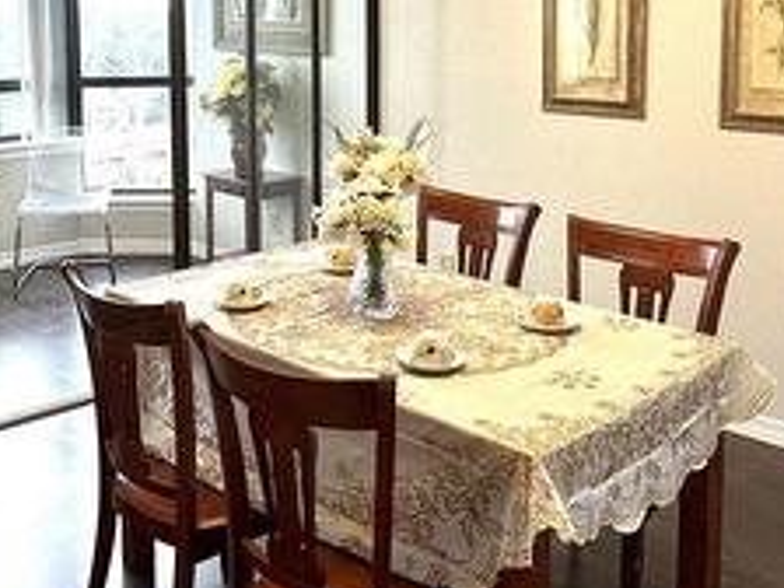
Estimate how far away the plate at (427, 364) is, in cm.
222.3
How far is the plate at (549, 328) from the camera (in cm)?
248.0
